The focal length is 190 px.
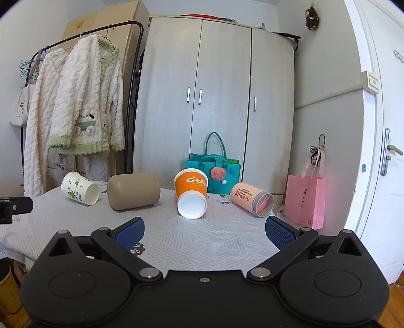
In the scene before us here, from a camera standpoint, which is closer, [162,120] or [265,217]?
[265,217]

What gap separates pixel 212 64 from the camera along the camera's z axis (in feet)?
3.387

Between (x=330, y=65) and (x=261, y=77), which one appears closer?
(x=330, y=65)

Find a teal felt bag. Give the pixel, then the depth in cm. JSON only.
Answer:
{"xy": [213, 167], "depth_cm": 94.5}

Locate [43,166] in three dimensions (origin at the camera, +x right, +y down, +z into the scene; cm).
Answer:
(-86.7, -5.1, 74.7)

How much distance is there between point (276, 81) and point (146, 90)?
2.816ft

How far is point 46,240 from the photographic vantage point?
0.200 m

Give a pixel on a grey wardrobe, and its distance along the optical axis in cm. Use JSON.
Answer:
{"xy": [215, 101], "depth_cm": 108.7}

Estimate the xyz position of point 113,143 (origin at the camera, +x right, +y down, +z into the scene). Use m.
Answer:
(-0.519, -0.190, 0.997)

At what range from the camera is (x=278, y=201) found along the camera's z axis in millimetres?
1275

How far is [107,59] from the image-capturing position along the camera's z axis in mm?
788

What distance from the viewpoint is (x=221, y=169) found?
3.107ft

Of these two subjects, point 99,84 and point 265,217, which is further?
point 99,84

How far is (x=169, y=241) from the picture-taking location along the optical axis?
0.278 m

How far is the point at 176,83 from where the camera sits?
1037mm

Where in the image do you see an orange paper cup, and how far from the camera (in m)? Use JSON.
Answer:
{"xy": [191, 197], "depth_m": 0.366}

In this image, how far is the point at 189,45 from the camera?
98.3 cm

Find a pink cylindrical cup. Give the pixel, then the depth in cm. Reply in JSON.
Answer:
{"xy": [251, 199], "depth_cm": 41.0}

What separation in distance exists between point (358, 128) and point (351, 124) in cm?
5.3

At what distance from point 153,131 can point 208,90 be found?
1.381ft

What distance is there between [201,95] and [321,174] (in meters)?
0.827
